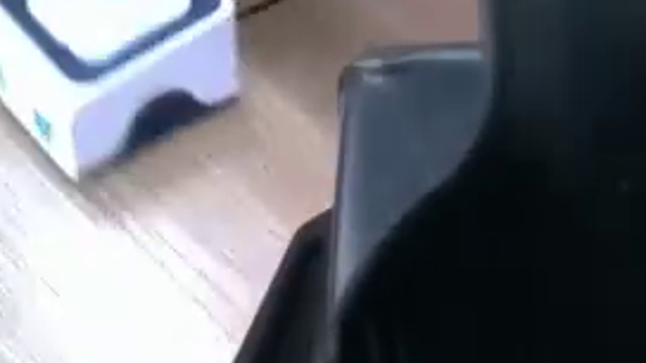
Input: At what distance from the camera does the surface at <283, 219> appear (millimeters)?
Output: The camera is 429 mm from the surface at <283, 219>.
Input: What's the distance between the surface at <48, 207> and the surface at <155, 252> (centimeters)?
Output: Best guess: 6.1 cm.
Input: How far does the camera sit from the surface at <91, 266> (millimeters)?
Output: The depth is 398 mm.
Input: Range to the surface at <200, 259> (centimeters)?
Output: 40.8 cm from the camera.
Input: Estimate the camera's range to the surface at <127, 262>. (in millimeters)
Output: 402 mm, roughly.
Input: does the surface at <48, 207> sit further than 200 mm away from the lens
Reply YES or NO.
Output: YES.
